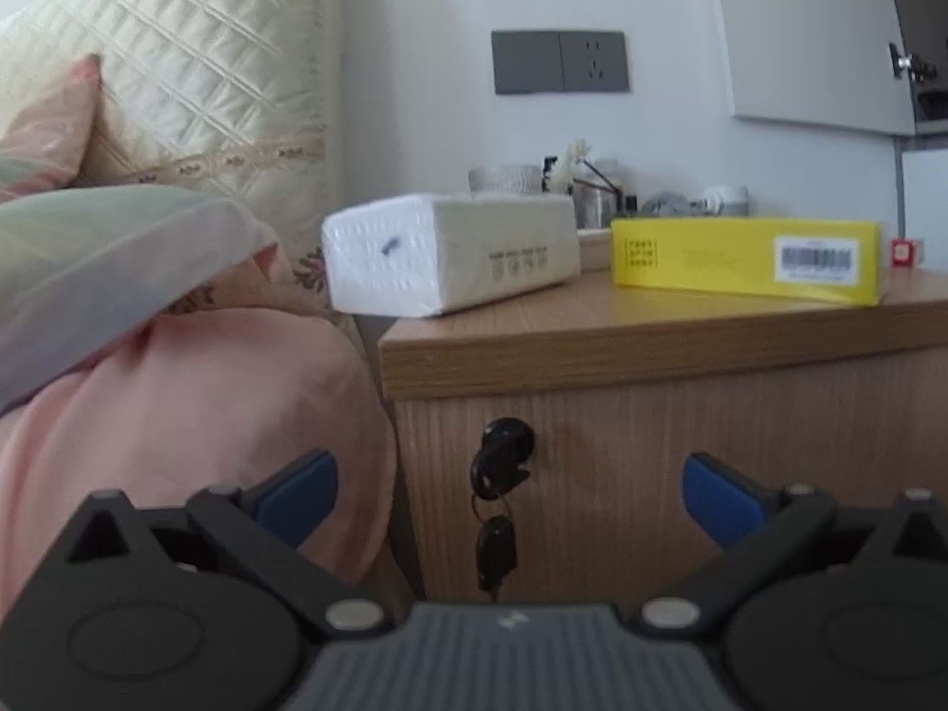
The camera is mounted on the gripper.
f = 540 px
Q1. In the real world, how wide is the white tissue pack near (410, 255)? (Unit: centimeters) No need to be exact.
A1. 5 centimeters.

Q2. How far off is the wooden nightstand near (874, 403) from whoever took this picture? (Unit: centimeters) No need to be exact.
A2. 23 centimeters.

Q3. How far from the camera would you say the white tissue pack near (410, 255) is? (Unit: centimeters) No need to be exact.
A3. 24 centimeters.

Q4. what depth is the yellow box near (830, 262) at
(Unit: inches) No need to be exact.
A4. 9 inches.

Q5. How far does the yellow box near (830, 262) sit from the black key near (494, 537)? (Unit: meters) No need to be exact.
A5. 0.20 meters.

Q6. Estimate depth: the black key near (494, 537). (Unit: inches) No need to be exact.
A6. 8 inches.

